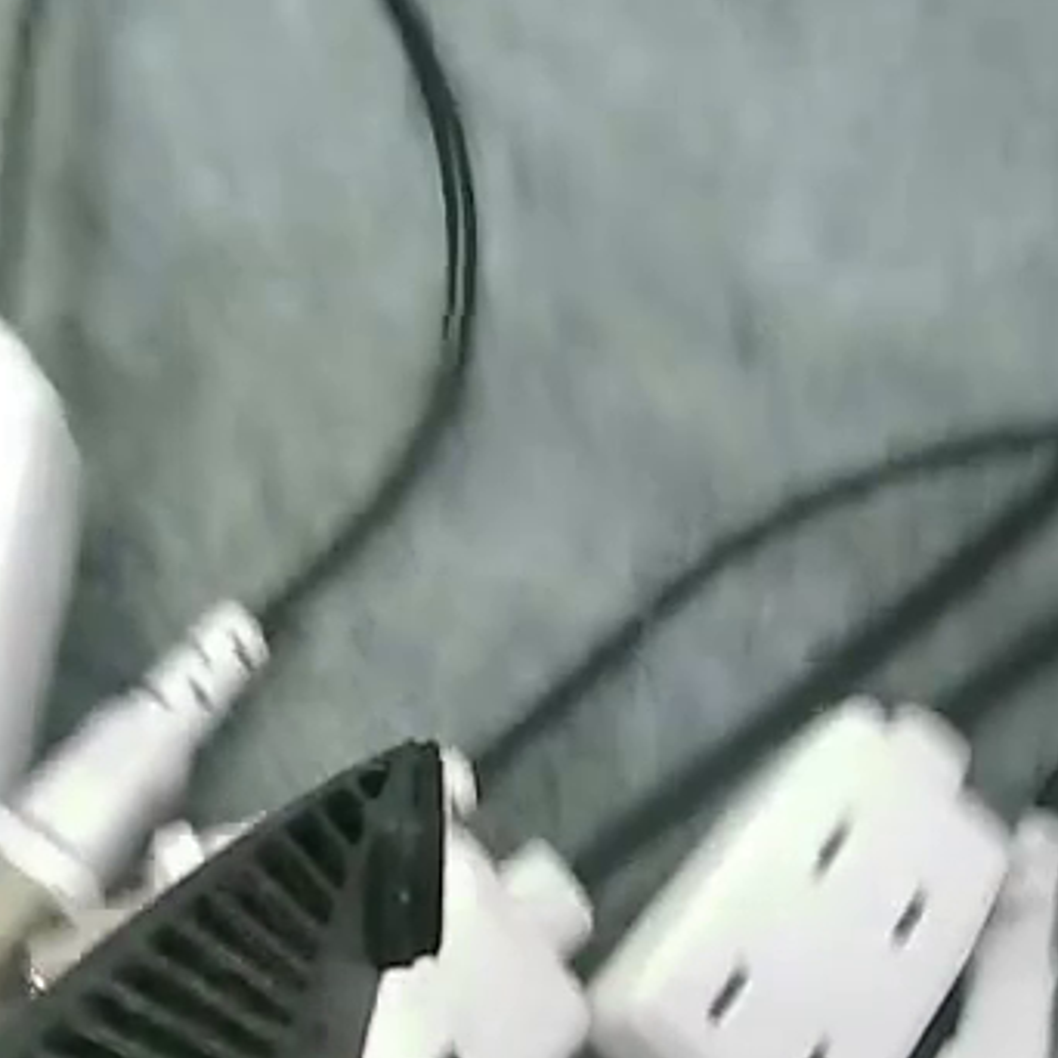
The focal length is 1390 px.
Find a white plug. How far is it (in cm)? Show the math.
Location: (768, 994)
Endpoints: (700, 846), (931, 1023)
Apparent span = √((931 − 700)² + (1023 − 846)²) = 291 px
Physical span ≈ 3.2 cm
Depth = focal length × physical span / apparent span = 1390 × 3.2 / 291 = 15.3 cm
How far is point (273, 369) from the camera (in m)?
0.184
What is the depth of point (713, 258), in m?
0.201
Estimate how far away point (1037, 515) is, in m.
0.196
